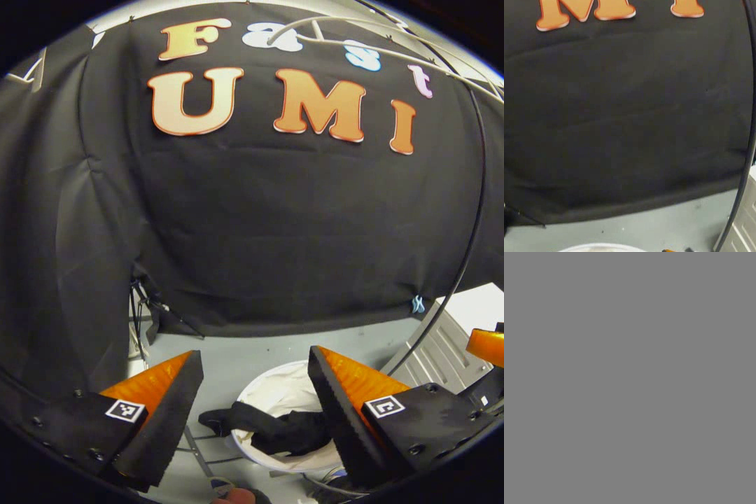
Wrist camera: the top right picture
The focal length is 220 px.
Prompt: Is the spot at (749, 158) set back farther from the camera than the spot at (504, 188)?
[A] No
[B] Yes
Response: [A]

Prompt: Is the spot at (698, 95) set back farther from the camera than the spot at (681, 17)?
[A] No
[B] Yes
Response: [B]

Prompt: Is the spot at (663, 141) set back farther from the camera than the spot at (592, 73)?
[A] Yes
[B] No
Response: [A]

Prompt: Estimate the distance from the camera to the spot at (597, 32).
[A] 39.1 centimeters
[B] 20.8 centimeters
[C] 73.3 centimeters
[D] 11.1 centimeters
Response: [C]

